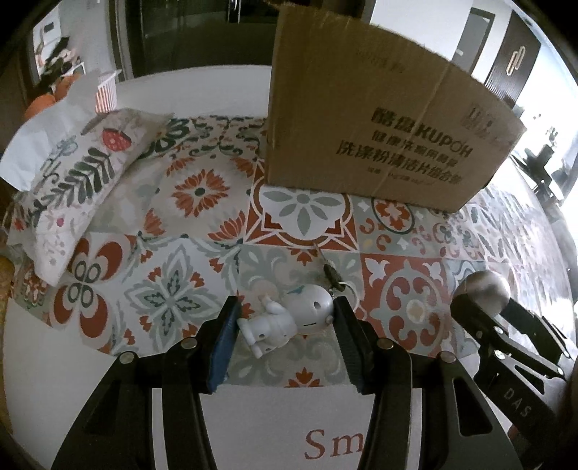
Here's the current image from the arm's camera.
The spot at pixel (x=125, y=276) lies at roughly 13.6 centimetres from the camera.
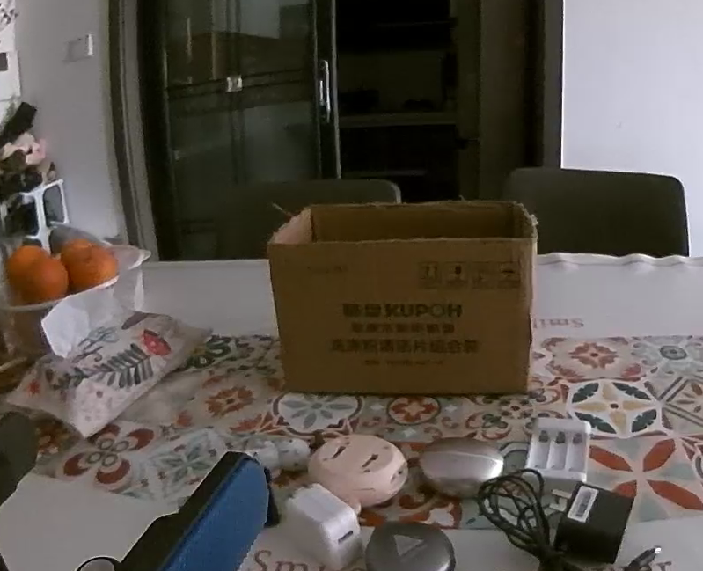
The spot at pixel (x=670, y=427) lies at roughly 38.9 centimetres from the camera.
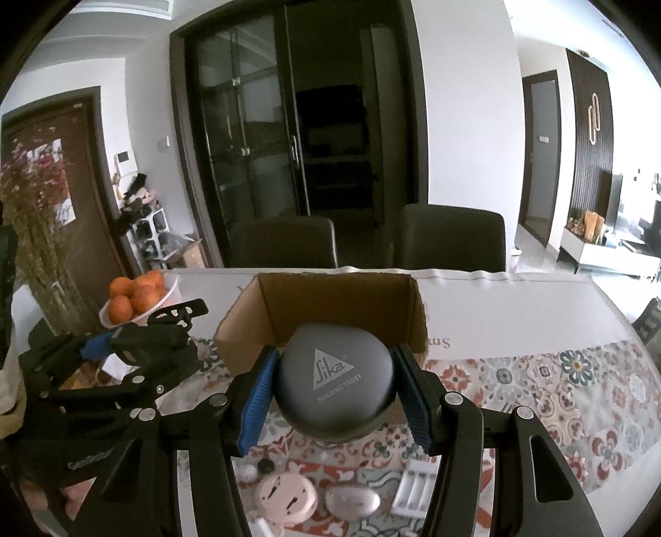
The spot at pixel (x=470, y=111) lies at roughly 95.0 centimetres from the camera.
